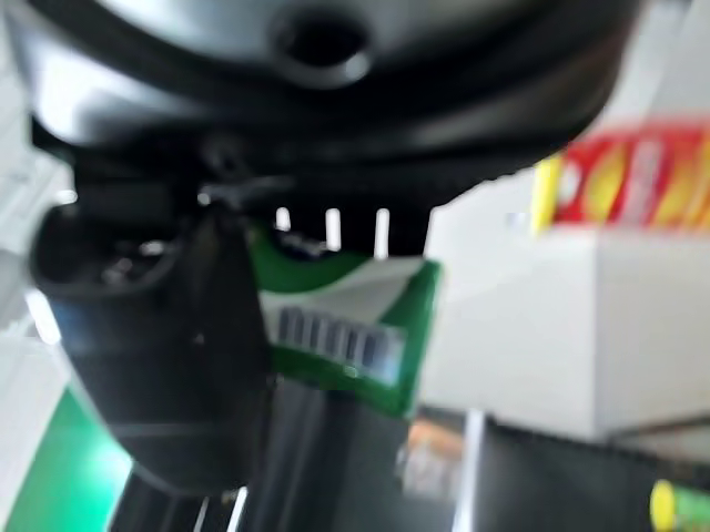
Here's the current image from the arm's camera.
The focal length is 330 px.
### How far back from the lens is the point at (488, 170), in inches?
Roughly 2.4 inches from the viewpoint.

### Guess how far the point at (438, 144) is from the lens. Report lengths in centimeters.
About 5.5 centimeters from the camera.

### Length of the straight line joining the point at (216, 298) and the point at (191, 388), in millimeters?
roughly 17 millimeters

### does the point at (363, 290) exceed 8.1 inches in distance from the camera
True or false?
false

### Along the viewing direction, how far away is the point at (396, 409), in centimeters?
The camera is 8.4 centimeters from the point at (396, 409).

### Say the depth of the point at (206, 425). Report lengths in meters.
0.066 meters.

